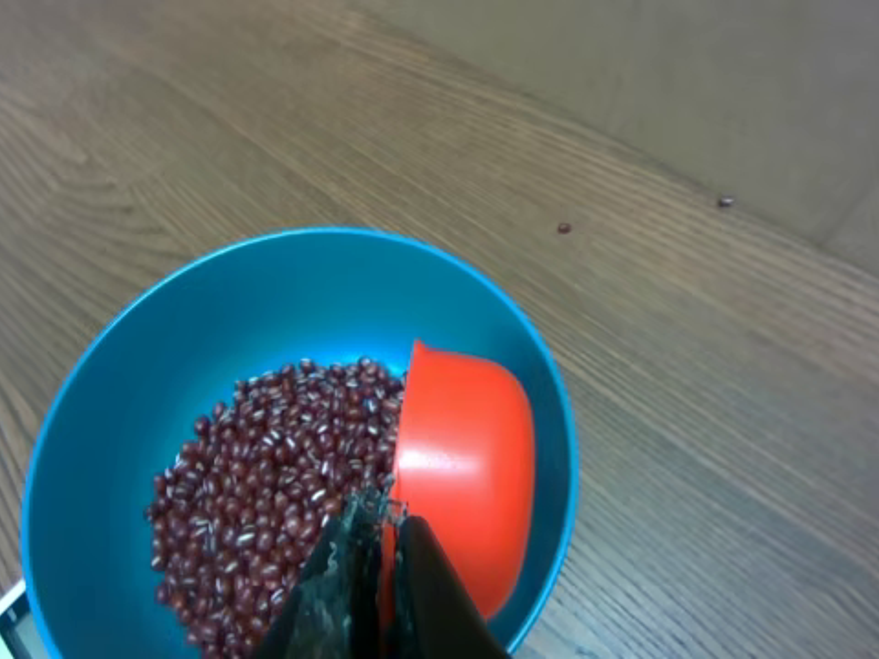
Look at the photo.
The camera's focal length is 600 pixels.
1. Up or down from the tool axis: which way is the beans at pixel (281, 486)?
down
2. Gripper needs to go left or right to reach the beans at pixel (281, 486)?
left
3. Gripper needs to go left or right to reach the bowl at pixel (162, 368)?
left
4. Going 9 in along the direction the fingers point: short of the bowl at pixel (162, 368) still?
no
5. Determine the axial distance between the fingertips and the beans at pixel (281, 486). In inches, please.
4.1
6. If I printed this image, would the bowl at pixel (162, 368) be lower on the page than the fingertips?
no
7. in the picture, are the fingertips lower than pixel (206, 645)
no
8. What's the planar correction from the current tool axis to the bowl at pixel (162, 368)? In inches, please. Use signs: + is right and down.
-3.6, 1.5
